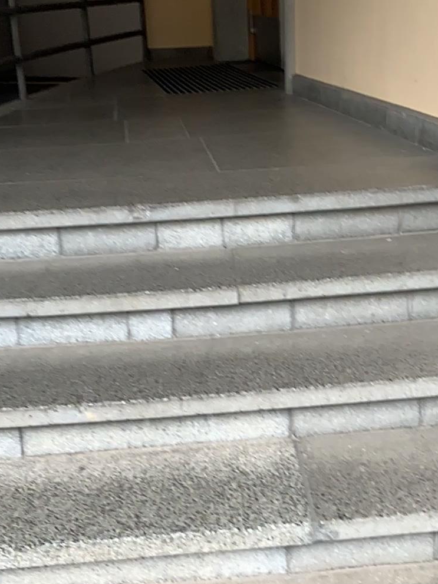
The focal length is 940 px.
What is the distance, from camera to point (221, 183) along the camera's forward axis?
274cm

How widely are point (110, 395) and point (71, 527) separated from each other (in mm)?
360

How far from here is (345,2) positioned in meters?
4.06

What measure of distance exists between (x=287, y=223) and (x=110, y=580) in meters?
1.14

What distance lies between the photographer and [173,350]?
7.54 feet

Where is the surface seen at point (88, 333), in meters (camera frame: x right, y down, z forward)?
(-0.33, 0.11, 2.38)

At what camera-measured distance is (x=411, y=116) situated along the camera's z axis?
3422mm

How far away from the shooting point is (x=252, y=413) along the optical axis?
213cm

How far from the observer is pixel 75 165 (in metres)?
3.07

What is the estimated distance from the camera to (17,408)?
210 centimetres

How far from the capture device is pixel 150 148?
324cm

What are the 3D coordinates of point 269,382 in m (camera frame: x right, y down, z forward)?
(0.12, 0.21, 2.16)

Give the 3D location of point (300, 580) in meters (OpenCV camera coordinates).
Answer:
(0.16, 0.58, 1.85)

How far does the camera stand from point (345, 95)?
416 cm
